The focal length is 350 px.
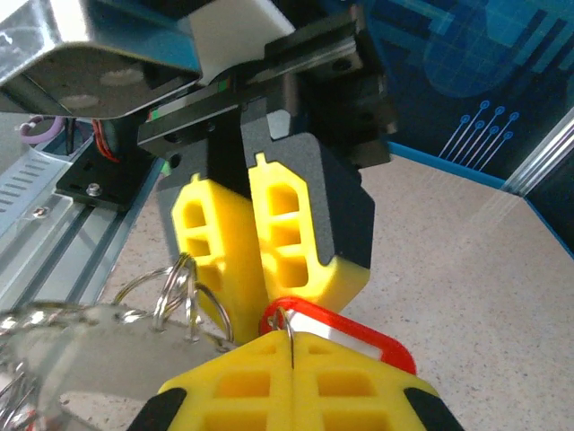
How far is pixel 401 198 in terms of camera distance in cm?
56.8

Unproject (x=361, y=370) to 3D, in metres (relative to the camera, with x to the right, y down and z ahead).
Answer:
(0.015, 0.031, 0.071)

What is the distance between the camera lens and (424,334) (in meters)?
0.369

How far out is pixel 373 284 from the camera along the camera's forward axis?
39.9 centimetres

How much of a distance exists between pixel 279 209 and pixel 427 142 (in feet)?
2.426

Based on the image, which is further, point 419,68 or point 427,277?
point 419,68

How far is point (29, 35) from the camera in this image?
0.066 meters

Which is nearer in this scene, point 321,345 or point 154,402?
point 154,402

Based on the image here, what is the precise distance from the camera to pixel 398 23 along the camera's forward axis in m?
0.616

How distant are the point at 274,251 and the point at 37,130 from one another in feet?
1.324

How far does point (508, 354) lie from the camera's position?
1.276 ft

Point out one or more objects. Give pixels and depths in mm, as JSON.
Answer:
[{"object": "red-headed key", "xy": [341, 327], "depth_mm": 99}]

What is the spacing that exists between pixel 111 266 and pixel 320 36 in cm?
27.2

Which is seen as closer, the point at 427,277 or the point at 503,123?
the point at 427,277

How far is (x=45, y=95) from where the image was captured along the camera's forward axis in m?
0.083

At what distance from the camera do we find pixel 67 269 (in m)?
0.286

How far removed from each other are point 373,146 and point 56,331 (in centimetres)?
12.2

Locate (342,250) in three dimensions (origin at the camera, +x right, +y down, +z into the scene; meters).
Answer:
(0.016, 0.010, 0.105)
